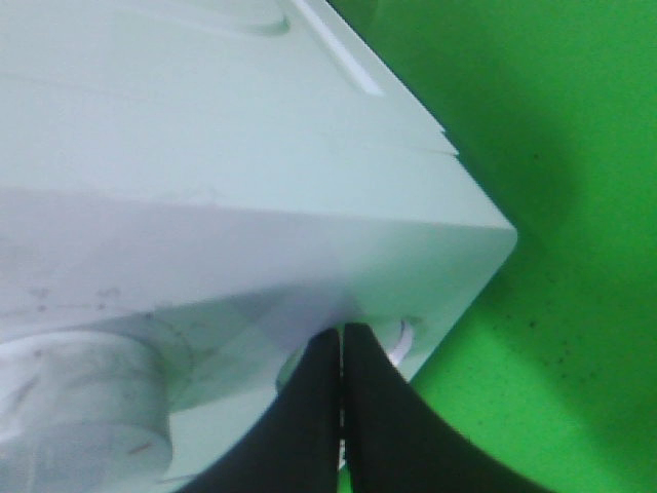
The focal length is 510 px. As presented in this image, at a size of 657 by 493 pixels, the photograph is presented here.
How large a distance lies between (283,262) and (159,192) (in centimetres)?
2.6

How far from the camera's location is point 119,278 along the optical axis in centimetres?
8.0

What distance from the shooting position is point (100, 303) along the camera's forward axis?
0.270ft

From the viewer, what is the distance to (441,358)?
0.16m

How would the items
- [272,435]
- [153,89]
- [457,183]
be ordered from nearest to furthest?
[272,435] < [153,89] < [457,183]

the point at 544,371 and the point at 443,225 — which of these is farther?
the point at 544,371

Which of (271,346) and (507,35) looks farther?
(507,35)

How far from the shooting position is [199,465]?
133mm

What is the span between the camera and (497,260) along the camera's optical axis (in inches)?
4.71

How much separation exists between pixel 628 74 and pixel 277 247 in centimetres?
8.9

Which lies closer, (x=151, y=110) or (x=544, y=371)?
(x=151, y=110)

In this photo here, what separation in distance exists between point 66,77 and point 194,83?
24 millimetres

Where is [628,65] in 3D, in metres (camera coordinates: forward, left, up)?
(0.116, -0.067, 0.037)

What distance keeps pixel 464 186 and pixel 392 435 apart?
66 mm

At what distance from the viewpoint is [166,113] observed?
3.62 inches

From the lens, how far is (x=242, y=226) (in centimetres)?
8.3

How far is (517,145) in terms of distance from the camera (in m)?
0.14

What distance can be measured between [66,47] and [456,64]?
0.368 feet

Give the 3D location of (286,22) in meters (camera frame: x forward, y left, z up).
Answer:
(0.157, 0.013, 0.063)

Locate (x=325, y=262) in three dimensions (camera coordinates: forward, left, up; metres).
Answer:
(0.096, 0.001, -0.006)

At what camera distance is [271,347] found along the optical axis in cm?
10.9

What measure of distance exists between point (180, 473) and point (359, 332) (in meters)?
0.06

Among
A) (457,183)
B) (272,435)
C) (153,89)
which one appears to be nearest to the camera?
(272,435)
